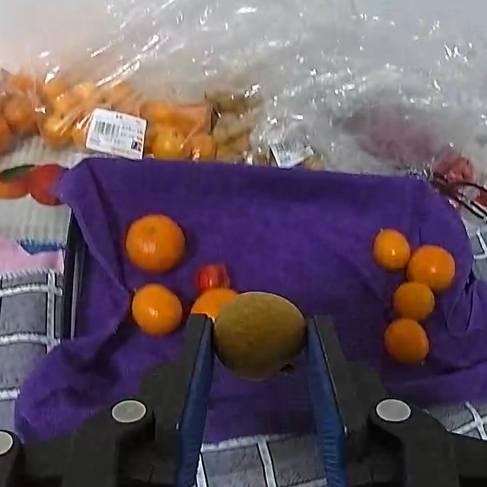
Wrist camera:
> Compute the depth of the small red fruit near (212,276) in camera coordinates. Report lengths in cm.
About 29.7 cm
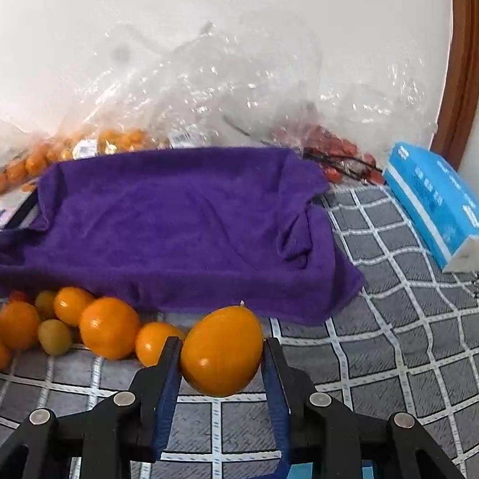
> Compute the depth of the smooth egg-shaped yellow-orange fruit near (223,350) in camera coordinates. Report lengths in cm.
About 10.0 cm
